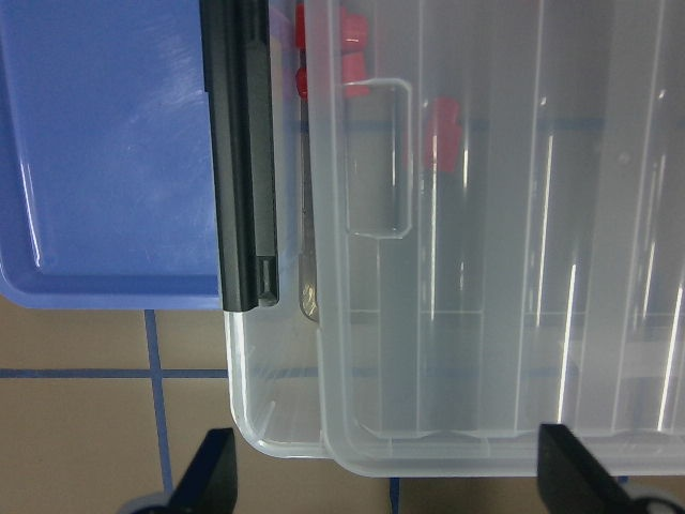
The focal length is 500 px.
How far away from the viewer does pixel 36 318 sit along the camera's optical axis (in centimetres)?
49.6

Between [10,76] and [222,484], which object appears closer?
[222,484]

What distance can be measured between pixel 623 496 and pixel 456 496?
1.623 feet

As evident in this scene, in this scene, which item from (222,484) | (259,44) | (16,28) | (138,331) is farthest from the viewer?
(138,331)

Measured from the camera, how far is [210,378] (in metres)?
0.514

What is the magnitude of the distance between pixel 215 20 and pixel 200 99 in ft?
0.669

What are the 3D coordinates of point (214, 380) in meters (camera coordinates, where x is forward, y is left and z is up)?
(0.515, 0.141, -0.128)

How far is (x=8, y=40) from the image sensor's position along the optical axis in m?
0.423

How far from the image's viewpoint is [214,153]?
263mm

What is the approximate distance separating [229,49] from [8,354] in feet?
1.438

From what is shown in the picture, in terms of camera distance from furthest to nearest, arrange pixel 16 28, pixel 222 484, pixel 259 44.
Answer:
1. pixel 16 28
2. pixel 259 44
3. pixel 222 484

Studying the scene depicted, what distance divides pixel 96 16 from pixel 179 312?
27.1 centimetres

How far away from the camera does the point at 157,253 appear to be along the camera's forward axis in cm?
47.5

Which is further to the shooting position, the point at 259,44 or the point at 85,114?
the point at 85,114

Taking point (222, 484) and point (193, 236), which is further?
point (193, 236)

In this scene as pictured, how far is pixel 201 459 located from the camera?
0.124 metres

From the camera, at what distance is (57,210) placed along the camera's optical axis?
464 mm

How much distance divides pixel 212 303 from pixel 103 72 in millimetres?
222

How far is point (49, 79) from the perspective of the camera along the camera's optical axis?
433mm

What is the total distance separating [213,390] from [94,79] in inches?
12.38

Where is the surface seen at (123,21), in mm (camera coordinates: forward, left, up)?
(419, 191, 197)

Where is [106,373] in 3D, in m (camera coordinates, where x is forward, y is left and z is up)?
(0.513, 0.252, -0.120)

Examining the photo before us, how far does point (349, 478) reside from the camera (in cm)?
54.6
